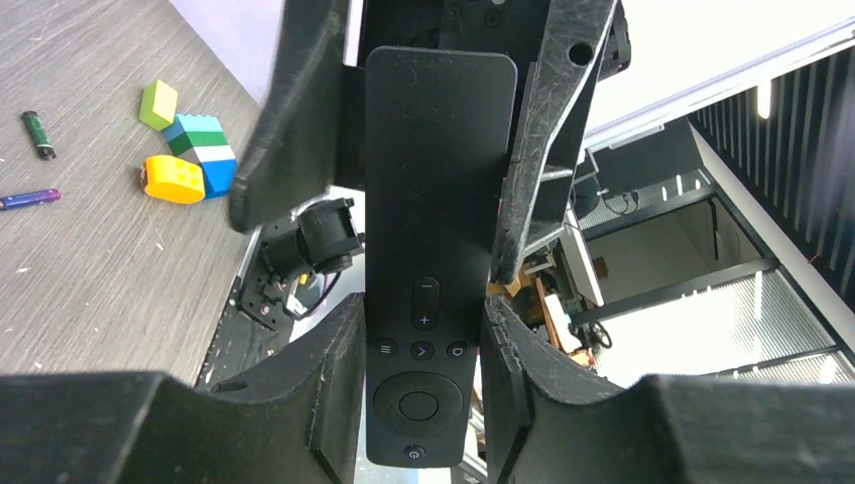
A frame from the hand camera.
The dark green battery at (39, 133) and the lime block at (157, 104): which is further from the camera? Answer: lime block
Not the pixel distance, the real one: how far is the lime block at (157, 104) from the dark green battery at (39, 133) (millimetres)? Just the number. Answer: 133
